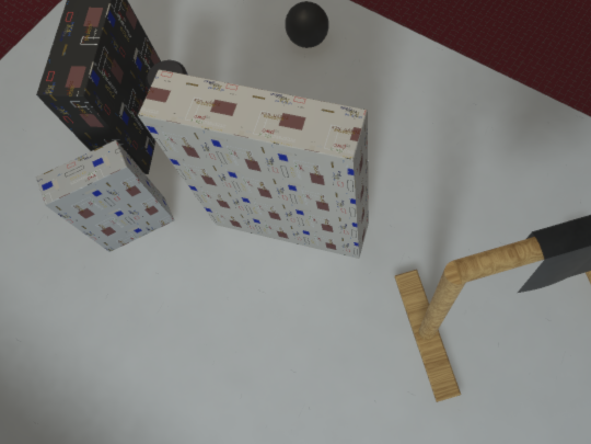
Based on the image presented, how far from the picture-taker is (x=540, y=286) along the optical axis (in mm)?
493

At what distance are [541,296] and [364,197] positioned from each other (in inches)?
10.40

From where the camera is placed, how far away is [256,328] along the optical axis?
0.711 metres

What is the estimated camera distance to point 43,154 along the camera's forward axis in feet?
2.789

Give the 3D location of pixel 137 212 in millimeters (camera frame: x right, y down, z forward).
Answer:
(-200, -13, 721)

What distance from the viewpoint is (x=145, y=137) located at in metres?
0.796

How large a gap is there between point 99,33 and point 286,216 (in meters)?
0.306

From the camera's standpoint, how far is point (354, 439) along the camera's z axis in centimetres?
64.8

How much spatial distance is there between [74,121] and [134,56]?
12.6cm

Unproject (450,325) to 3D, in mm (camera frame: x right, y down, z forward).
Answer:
(193, 128, 681)

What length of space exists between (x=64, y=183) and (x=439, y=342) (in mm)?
471

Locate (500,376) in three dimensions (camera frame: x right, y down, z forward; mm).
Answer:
(246, 185, 651)

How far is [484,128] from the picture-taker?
775 millimetres

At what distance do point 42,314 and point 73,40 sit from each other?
0.354m

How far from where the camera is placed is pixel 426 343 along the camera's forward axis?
2.181 ft

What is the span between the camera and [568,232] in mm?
419

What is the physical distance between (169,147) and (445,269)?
0.986 ft

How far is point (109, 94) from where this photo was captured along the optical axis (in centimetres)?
69.2
